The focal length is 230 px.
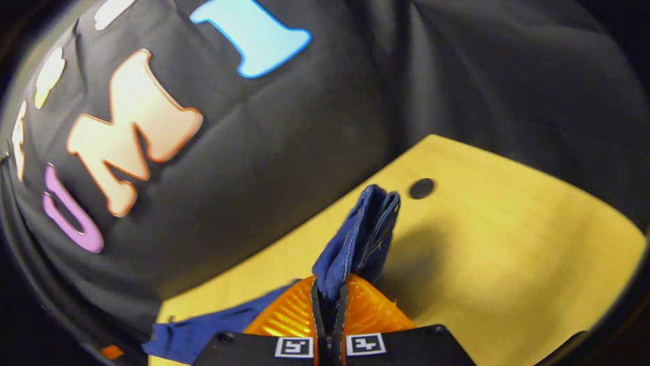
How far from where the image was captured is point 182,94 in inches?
13.71

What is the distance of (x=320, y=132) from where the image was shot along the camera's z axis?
1.483ft

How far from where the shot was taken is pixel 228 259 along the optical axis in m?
0.517

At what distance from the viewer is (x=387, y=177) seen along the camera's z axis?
467 millimetres

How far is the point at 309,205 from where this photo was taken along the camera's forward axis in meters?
0.511

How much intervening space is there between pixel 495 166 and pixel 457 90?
33.8 centimetres

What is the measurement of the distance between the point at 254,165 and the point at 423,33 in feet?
1.859

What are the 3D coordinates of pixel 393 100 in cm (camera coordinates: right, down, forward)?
(16.0, -21.9, 47.2)

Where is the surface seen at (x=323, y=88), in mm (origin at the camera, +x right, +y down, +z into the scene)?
(-3, -220, 418)

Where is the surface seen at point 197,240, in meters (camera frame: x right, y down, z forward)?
(-0.318, 0.163, 0.470)

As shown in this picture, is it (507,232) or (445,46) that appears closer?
(507,232)

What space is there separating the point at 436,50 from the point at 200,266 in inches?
35.88

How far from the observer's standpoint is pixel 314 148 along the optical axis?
0.462 m

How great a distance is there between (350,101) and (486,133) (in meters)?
0.476

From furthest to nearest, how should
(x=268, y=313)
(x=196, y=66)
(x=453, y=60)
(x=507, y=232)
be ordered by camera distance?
(x=453, y=60) → (x=196, y=66) → (x=507, y=232) → (x=268, y=313)

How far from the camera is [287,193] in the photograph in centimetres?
48.6

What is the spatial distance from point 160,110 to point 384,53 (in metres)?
0.515

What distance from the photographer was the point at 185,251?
0.471 meters

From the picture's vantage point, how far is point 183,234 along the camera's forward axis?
1.486 feet

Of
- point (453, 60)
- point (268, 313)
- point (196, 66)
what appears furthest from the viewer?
point (453, 60)

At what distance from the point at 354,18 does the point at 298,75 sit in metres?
0.217

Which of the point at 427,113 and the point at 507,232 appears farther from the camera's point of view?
the point at 427,113

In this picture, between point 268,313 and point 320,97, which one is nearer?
point 268,313
